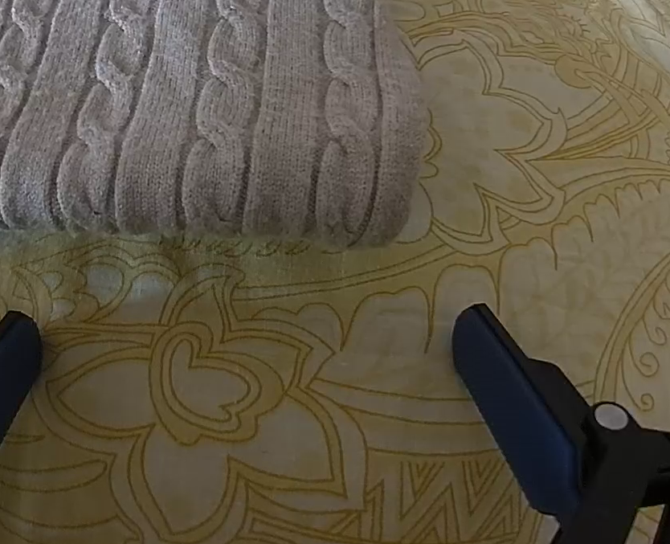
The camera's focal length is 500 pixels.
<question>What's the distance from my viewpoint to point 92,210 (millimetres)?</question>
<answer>Approximately 95mm.</answer>
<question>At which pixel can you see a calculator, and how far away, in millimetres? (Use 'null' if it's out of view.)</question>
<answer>null</answer>
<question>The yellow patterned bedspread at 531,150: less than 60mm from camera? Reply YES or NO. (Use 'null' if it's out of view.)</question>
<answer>NO</answer>
